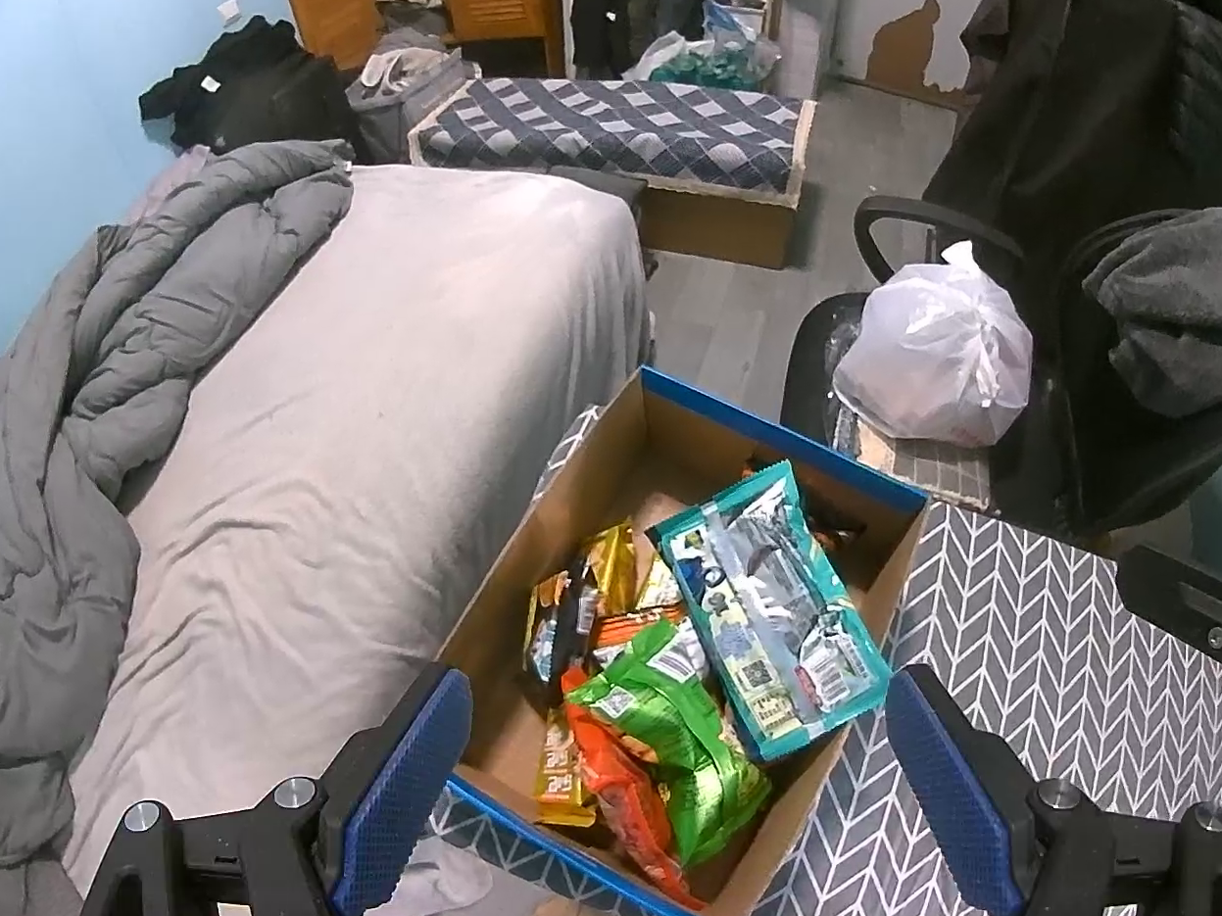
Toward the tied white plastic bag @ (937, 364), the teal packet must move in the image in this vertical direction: up.
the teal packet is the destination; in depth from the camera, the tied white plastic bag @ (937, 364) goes closer
